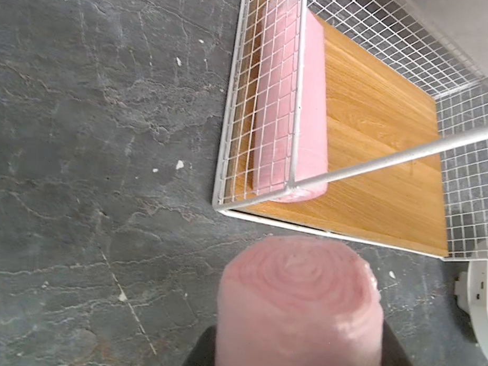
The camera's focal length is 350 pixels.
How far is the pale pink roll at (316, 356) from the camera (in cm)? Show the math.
Real span ≈ 3.5 cm
Endpoints: (215, 356), (380, 357)
Apparent span = √((380 − 215)² + (357 − 356)²) = 165 px
Distance = focal length × real span / apparent span = 350 × 3.5 / 165 = 7.4 cm
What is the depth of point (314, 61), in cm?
26.4
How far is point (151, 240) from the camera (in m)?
0.210
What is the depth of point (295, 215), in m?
0.272
